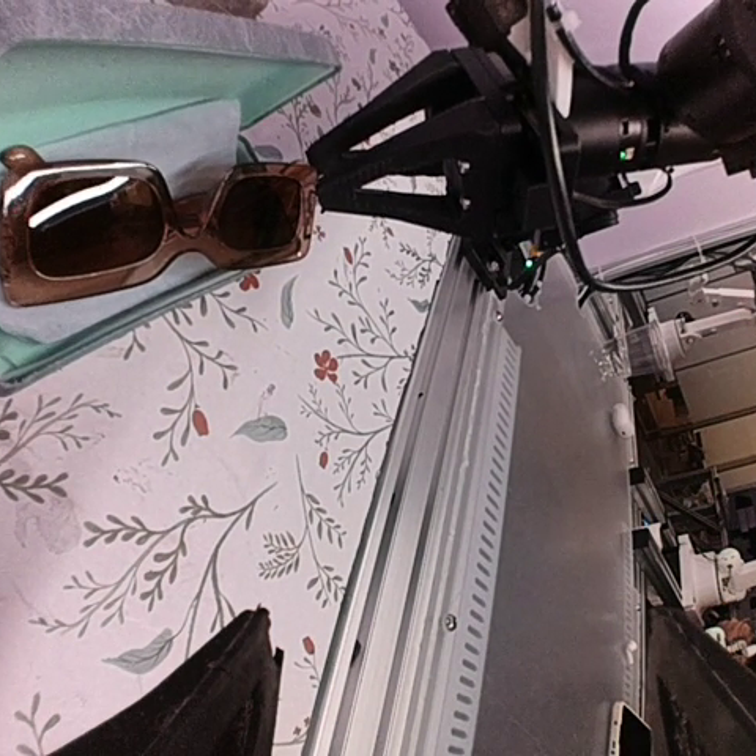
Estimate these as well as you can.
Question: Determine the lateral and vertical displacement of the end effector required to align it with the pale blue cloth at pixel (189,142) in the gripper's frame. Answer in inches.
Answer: left by 4.4 in, up by 3.6 in

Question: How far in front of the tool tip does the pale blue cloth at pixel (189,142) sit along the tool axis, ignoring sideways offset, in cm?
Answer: 14.8 cm

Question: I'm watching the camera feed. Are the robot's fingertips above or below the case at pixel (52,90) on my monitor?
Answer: below

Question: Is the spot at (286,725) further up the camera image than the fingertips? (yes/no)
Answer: no

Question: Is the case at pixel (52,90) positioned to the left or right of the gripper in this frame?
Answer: left

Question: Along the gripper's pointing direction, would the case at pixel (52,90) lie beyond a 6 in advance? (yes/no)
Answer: no

